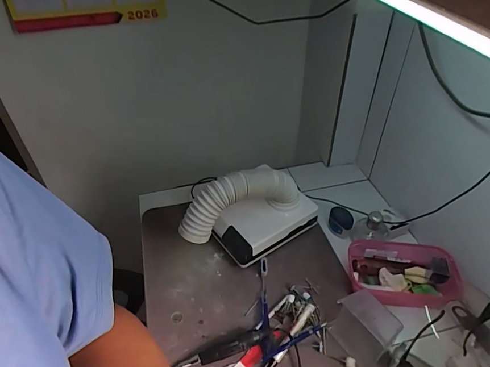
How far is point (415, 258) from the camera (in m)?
0.641
